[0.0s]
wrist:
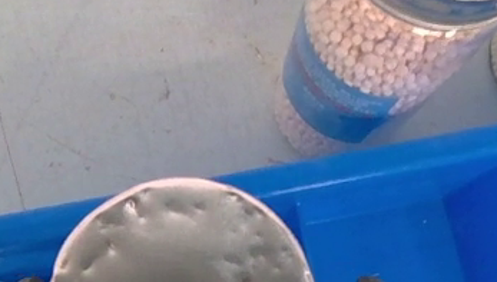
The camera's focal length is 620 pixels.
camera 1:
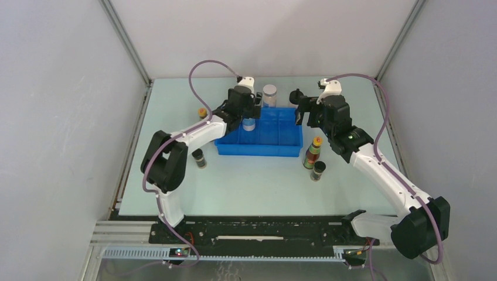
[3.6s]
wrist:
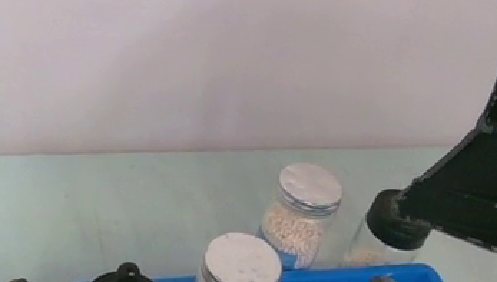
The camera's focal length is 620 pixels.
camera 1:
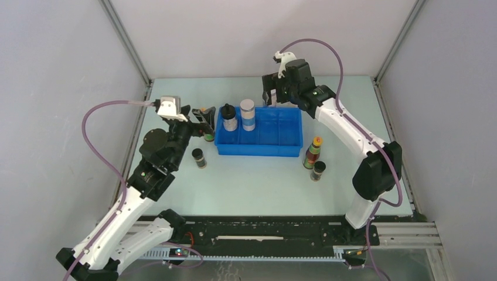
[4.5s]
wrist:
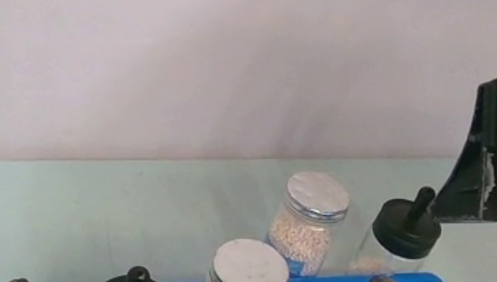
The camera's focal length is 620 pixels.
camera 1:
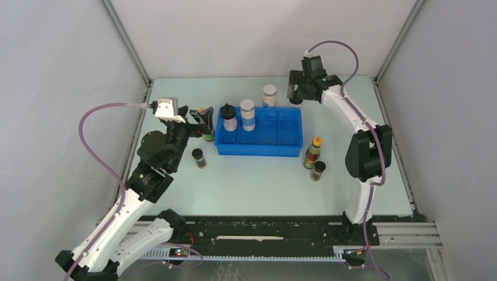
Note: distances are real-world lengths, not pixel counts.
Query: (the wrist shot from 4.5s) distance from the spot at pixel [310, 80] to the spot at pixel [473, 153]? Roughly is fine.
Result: 312 millimeters
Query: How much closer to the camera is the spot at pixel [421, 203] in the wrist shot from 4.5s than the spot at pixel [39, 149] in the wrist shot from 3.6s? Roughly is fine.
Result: 114 millimeters
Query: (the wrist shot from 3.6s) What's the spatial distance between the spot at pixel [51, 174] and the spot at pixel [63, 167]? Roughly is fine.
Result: 18 millimeters
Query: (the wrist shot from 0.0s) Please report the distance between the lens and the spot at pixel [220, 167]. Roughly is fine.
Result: 293 millimeters
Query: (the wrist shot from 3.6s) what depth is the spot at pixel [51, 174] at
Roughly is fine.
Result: 676 millimeters
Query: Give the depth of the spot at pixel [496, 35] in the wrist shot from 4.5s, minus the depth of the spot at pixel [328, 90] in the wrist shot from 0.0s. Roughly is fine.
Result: 579 millimeters
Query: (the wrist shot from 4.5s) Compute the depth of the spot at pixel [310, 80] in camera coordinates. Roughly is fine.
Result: 761 millimeters
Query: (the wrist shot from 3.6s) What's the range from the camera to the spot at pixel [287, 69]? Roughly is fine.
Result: 746 millimeters
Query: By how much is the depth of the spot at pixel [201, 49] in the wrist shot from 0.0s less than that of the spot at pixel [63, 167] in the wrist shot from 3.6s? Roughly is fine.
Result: 378 millimeters
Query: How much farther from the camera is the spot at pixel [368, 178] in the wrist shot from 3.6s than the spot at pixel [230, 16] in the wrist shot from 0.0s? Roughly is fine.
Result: 497 millimeters
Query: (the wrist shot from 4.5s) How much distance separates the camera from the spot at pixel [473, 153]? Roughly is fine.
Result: 475 millimeters
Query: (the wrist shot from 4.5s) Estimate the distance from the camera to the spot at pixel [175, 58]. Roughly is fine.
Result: 686 millimeters
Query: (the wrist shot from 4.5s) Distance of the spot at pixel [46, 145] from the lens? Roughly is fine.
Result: 702 millimeters
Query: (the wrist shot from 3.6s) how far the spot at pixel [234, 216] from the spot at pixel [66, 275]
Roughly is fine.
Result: 206 millimeters
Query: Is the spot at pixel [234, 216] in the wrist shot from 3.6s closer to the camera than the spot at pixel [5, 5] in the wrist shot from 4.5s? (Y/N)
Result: N
